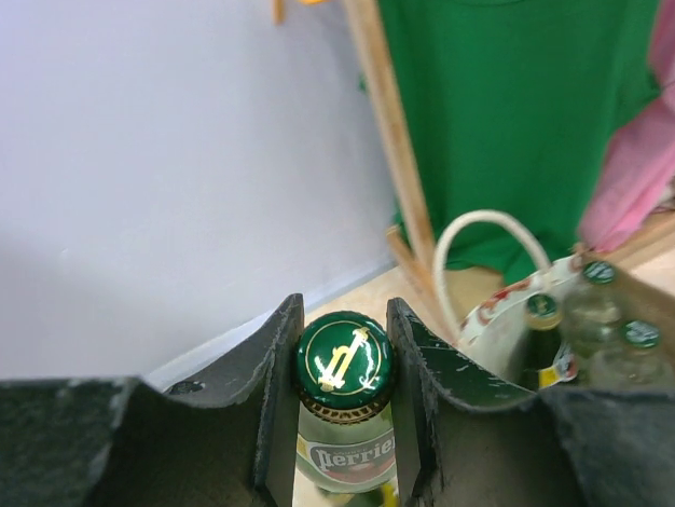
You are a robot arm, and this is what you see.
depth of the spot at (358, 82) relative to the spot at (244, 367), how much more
Roughly 46.5 centimetres.
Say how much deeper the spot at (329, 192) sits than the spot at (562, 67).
Roughly 24.6 centimetres.
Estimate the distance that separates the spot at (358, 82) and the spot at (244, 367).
Roughly 52.9 centimetres.
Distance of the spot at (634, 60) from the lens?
Roughly 35.0 centimetres.
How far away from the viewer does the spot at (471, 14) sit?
Roughly 38.0 centimetres.
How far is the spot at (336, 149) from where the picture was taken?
Roughly 59.1 centimetres.
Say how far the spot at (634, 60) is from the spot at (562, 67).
Roughly 5.5 centimetres.
